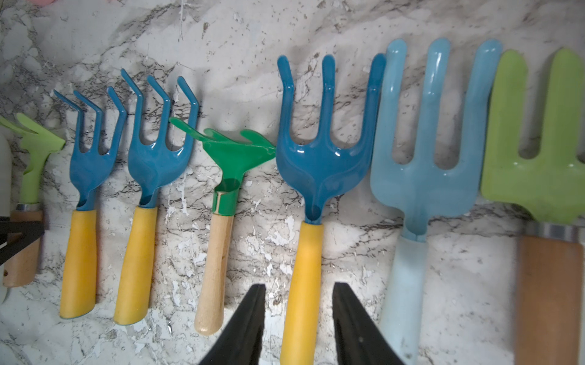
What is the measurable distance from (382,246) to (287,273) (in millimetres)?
76

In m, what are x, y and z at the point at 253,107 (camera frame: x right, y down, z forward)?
(-0.032, -0.057, 0.169)

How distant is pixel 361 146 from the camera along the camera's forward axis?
14.5 cm

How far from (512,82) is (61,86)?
39.3 centimetres

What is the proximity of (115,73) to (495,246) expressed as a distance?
0.341 meters

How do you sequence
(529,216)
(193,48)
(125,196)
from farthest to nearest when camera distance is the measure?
(125,196) → (193,48) → (529,216)

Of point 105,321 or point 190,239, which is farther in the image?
point 105,321

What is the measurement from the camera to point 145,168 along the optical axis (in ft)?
0.629

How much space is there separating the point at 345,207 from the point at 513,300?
116 mm

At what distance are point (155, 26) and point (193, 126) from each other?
9.8cm

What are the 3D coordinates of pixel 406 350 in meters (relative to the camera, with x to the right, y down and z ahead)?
(0.071, 0.099, 0.128)

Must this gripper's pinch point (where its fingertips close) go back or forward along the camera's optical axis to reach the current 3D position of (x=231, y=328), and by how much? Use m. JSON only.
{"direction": "back", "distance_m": 0.027}

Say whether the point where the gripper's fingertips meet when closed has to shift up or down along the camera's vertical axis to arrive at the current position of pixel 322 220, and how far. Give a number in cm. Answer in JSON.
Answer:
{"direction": "up", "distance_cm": 2.3}

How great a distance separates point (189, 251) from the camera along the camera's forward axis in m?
0.188

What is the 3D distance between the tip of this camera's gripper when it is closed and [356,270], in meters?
0.076

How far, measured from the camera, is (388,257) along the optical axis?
147 mm

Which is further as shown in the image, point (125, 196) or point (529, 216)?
point (125, 196)

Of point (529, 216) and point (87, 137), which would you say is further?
point (87, 137)

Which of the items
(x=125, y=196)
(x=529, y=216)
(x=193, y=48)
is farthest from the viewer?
(x=125, y=196)

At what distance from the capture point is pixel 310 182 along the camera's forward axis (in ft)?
0.496

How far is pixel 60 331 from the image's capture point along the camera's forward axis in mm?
226

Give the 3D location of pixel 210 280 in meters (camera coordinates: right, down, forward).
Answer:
(-0.063, 0.071, 0.158)

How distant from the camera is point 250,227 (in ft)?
0.569

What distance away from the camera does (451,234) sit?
137 millimetres

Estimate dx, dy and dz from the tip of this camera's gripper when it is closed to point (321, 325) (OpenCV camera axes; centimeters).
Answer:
(2.2, 5.4, 6.4)

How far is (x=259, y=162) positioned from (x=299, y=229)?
60 mm

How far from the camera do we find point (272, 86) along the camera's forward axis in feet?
0.538
